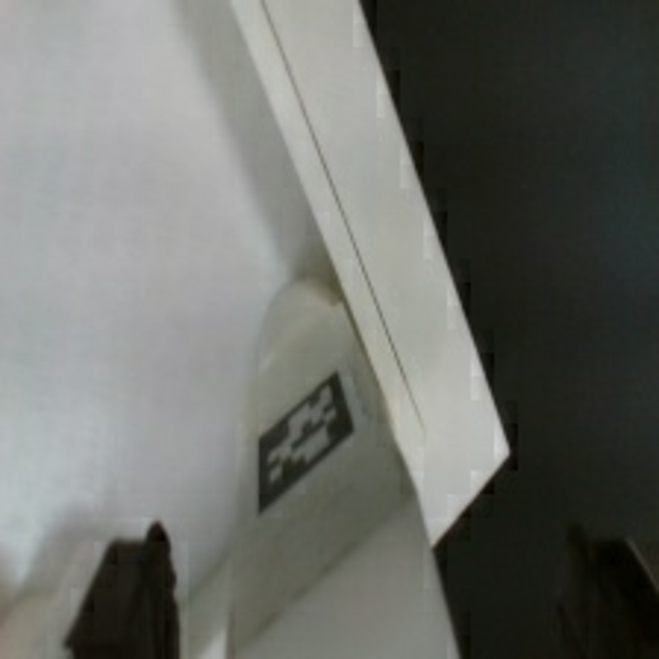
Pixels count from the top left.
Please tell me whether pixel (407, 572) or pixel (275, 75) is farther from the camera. pixel (275, 75)
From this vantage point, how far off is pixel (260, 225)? 15.5 cm
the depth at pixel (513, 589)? 19.2 cm
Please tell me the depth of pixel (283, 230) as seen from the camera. 15.6 cm
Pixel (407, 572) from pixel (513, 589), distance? 14.2 cm
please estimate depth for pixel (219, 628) 15.5 cm
